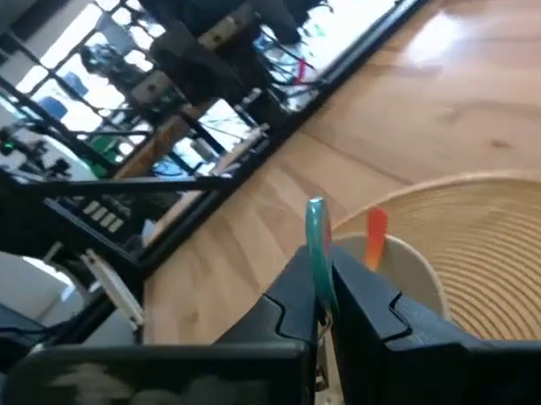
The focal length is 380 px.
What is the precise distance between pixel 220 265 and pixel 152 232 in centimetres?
32.9

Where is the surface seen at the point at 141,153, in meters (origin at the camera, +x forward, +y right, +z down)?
(1.576, -0.518, -0.200)

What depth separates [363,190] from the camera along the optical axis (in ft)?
1.363

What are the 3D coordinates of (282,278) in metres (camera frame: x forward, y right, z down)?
(0.084, 0.003, 0.017)

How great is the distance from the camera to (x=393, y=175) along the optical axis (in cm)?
39.7

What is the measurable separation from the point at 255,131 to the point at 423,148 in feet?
1.208

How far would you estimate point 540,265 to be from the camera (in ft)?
0.765

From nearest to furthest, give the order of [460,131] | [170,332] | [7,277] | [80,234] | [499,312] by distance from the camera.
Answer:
[499,312], [460,131], [170,332], [80,234], [7,277]

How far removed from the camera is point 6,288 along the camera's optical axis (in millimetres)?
3503

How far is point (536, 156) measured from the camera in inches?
11.39

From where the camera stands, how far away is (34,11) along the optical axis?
13.397ft

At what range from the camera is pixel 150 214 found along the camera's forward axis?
5.755 ft

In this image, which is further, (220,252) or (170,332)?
(220,252)

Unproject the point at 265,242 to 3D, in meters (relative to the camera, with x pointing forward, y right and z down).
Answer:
(0.484, -0.005, 0.050)

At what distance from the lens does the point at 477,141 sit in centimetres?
34.5

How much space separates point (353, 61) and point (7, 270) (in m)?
3.849

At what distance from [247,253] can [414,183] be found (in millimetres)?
232

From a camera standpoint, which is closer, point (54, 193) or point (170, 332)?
point (170, 332)

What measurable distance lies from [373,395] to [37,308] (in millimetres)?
4263

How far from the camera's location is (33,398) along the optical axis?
37 millimetres

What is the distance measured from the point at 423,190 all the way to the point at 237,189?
365 mm

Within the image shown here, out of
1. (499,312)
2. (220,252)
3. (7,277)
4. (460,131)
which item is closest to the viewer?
(499,312)

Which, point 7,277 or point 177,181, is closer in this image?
point 177,181
